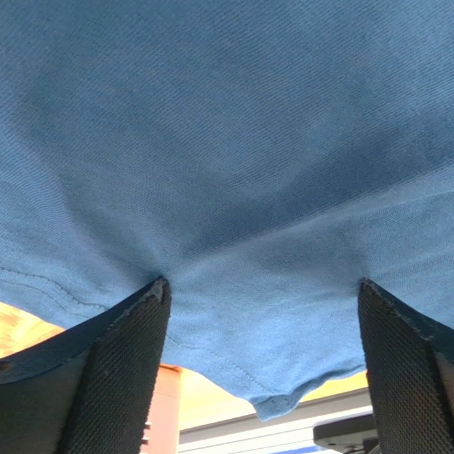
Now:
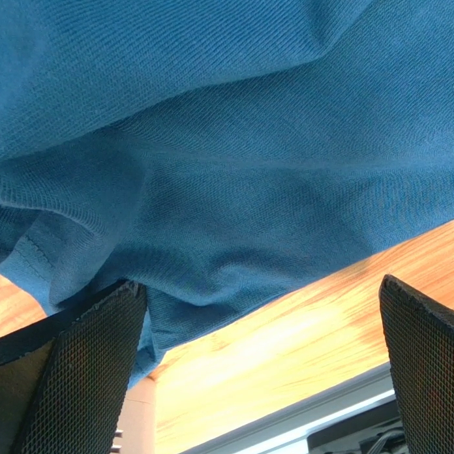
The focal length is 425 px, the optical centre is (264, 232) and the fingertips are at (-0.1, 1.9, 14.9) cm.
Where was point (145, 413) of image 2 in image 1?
[172, 406]
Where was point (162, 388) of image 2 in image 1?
[186, 381]
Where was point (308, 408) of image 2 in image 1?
[320, 404]
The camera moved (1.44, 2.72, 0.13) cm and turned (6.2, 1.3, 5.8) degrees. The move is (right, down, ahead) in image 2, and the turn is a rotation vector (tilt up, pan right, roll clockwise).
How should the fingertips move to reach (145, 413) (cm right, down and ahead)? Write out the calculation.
In image 1: (172, 406)
Lens distortion: small
Corrected for the turn = (172, 406) rotated by (-6.2, -1.3, -5.8) degrees = (178, 473)
Shift in y = 473 - 413 = 60 px
Pixels from centre = 473 - 232 = 241 px
Depth = (focal length * move down - pixels from centre * move ahead) / shift = (425 * 2.72 - 241 * 0.13) / 60 = (1156 - 31.33) / 60 = 1124.67 / 60 = 18.7 cm
Right of the camera = (x - centre x) * depth / focal length = (145 - 264) * 18.7 / 425 = -5.2 cm
Down from the camera = (y - centre y) * depth / focal length = (413 - 232) * 18.7 / 425 = 8.0 cm
Offset = (right, down, depth) - fingertips = (-5.2, 8.0, 18.7) - (-0.1, 1.9, 14.9) = (-5.1, 6.1, 3.8) cm
Is that point where the fingertips would close? no
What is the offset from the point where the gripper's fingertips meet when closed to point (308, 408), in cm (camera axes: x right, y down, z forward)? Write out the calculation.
In image 1: (320, 404)
Lens distortion: small
Corrected for the turn = (320, 404) rotated by (-6.2, -1.3, -5.8) degrees = (333, 453)
Shift in y = 453 - 408 = 45 px
Pixels from centre = 453 - 232 = 221 px
Depth = (focal length * move down - pixels from centre * move ahead) / shift = (425 * 2.72 - 221 * 0.13) / 45 = (1156 - 28.73) / 45 = 1127.27 / 45 = 25.1 cm
Right of the camera = (x - centre x) * depth / focal length = (308 - 264) * 25.1 / 425 = 2.6 cm
Down from the camera = (y - centre y) * depth / focal length = (408 - 232) * 25.1 / 425 = 10.4 cm
Offset = (right, down, depth) - fingertips = (2.6, 10.4, 25.1) - (-0.1, 1.9, 14.9) = (2.7, 8.5, 10.2) cm
Is that point where the fingertips would close? no
